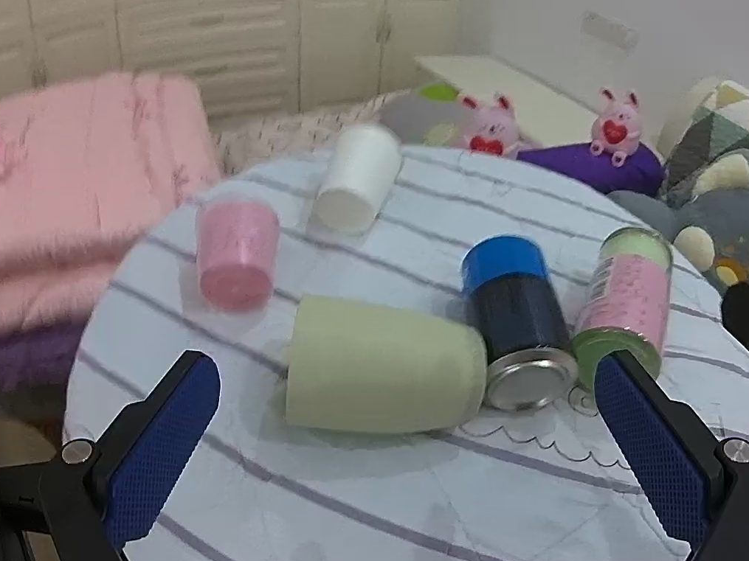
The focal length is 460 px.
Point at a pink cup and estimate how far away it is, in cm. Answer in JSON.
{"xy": [235, 228], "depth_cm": 30.9}
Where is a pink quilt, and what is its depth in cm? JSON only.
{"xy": [26, 199], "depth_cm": 64.0}
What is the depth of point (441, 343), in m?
0.235
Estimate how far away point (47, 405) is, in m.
0.703
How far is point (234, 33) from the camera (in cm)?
168.7
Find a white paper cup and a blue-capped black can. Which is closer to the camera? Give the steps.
White paper cup: at (367, 162), depth ≈ 39.7 cm
Blue-capped black can: at (514, 312), depth ≈ 26.2 cm
Compare the depths: 26.2 < 39.7
Answer: blue-capped black can
